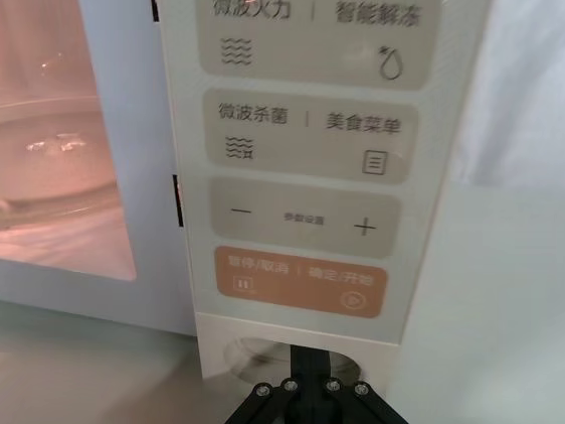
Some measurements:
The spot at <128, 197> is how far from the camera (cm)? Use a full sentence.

The distance between the lens and the spot at <128, 197> is 14 cm.

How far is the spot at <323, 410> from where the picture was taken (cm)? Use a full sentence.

The spot at <323, 410> has a depth from the camera of 14 cm.

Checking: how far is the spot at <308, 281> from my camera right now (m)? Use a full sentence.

The z-distance from the camera to the spot at <308, 281> is 0.13 m.

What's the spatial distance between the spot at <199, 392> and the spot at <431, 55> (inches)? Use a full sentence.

The spot at <199, 392> and the spot at <431, 55> are 7 in apart.

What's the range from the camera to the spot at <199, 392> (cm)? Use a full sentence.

The spot at <199, 392> is at a depth of 20 cm.

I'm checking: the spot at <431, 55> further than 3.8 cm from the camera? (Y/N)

Y

